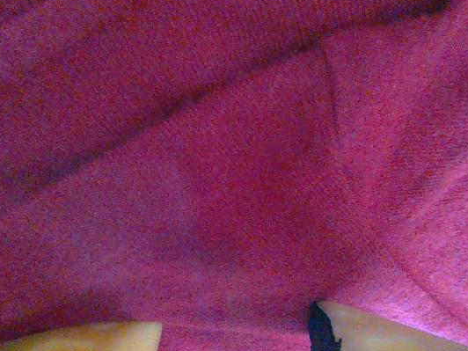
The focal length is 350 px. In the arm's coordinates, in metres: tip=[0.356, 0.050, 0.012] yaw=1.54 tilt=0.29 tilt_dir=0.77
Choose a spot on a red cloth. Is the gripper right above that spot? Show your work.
Red cloth: at (225, 156)
Spot straight below the gripper: (225, 319)
Offset right in the picture ≈ 0.001 m
Offset up in the picture ≈ 0.050 m
Picture right, in the arm's axes = (cos(yaw), sin(yaw)) = (cos(1.54), sin(1.54)) = (0.031, 1.000)
Picture up, in the arm's axes = (-sin(yaw), cos(yaw)) = (-1.000, 0.031)
Move = offset right * picture right + offset up * picture up = 0.001 * (0.031, 1.000) + 0.050 * (-1.000, 0.031) = (-0.050, 0.003) m
Target = tip + move = (0.356, 0.050) + (-0.050, 0.003) = (0.306, 0.053) m
Distance to move = sqrt((-0.050)^2 + 0.003^2) = 0.050 m
Lined up (within 0.02 m)? 0.050 >= 0.02, so no
